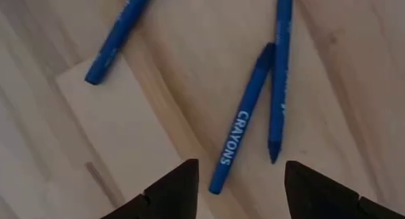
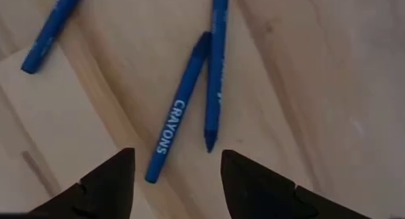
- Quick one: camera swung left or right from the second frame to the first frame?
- left
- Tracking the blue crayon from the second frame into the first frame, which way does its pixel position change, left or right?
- right
